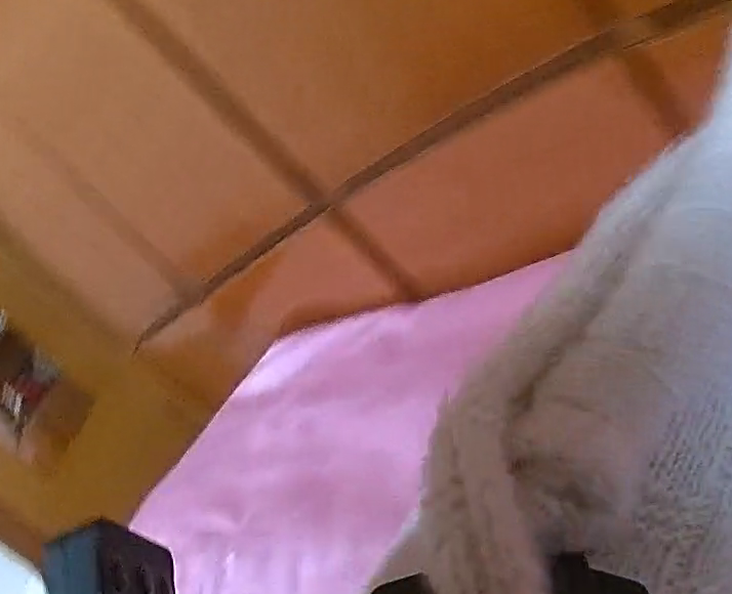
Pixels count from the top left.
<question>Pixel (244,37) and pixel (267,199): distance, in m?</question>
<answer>0.218 metres or so.</answer>
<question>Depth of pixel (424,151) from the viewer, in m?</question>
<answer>Depth: 0.620 metres.</answer>
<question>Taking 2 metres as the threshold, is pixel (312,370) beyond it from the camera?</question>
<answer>no</answer>
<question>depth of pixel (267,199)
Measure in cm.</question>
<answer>77.0 centimetres.</answer>
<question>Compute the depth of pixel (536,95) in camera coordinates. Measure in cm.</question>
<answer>Looks like 52.3 centimetres.</answer>
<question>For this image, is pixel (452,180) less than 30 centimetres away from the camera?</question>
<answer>no</answer>
